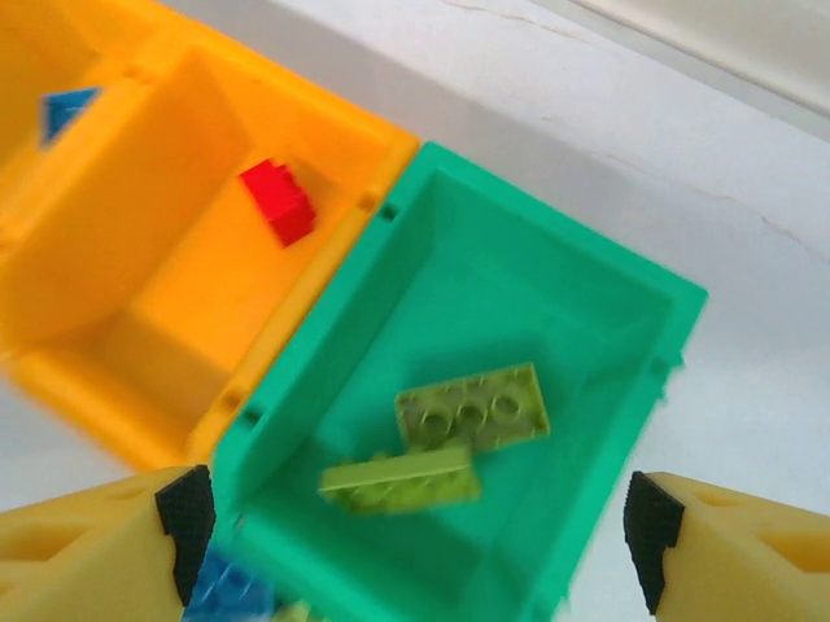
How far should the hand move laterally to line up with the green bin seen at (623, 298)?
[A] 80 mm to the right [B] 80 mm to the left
A

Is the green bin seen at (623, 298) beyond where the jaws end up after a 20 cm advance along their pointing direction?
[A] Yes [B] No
B

